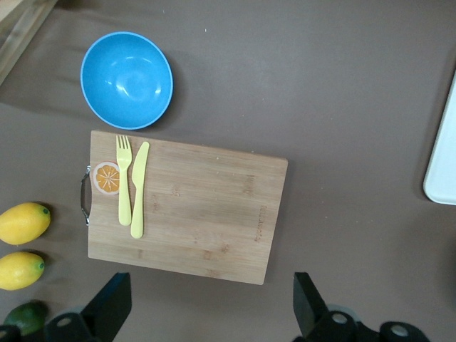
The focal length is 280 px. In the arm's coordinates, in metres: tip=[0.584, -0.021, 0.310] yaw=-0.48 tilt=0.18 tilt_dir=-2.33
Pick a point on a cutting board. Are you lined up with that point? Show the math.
Cutting board: at (212, 199)
Where the gripper would land: (233, 163)
Error right in the image ≈ -0.036 m
Error up in the image ≈ -0.061 m
Image right, in the arm's axes = (cos(yaw), sin(yaw)) = (cos(-0.48), sin(-0.48)) = (0.887, -0.462)
Image up, in the arm's axes = (-sin(yaw), cos(yaw)) = (0.462, 0.887)
Move = error right × image right + error up × image up = -0.036 × (0.887, -0.462) + (-0.061) × (0.462, 0.887) = (-0.060, -0.037) m
New position = tip + move = (0.584, -0.021) + (-0.060, -0.037) = (0.524, -0.058) m
Distance to move = √((-0.060)² + (-0.037)²) = 0.070 m
Lined up (within 0.02 m)? 0.070 ≥ 0.02, so no
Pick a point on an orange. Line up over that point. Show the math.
Orange: at (107, 170)
Where the gripper would land: (233, 163)
Error right in the image ≈ -0.213 m
Error up in the image ≈ -0.009 m
Image right, in the arm's axes = (cos(yaw), sin(yaw)) = (cos(-0.48), sin(-0.48)) = (0.887, -0.462)
Image up, in the arm's axes = (-sin(yaw), cos(yaw)) = (0.462, 0.887)
Move = error right × image right + error up × image up = -0.213 × (0.887, -0.462) + (-0.009) × (0.462, 0.887) = (-0.193, 0.090) m
New position = tip + move = (0.584, -0.021) + (-0.193, 0.090) = (0.391, 0.069) m
Distance to move = √((-0.193)² + 0.090²) = 0.213 m
Lined up already (within 0.02 m)? 0.213 ≥ 0.02, so no
